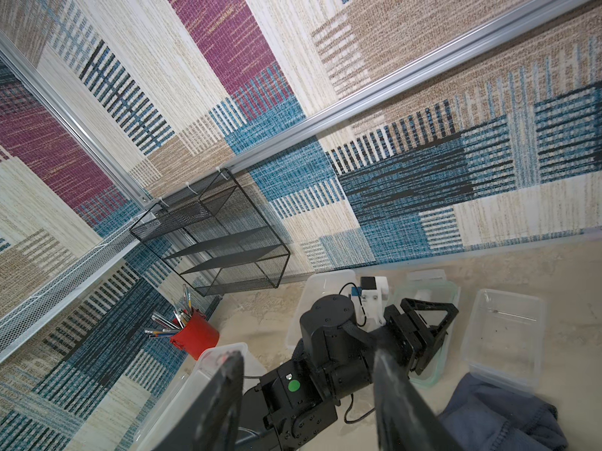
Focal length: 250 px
| claw alignment to the green-rimmed lid at (x=432, y=375) | 20.5 centimetres right, 31.4 centimetres down |
| end effector to the green-rimmed lid at (x=432, y=375) axial | 21.3 centimetres |
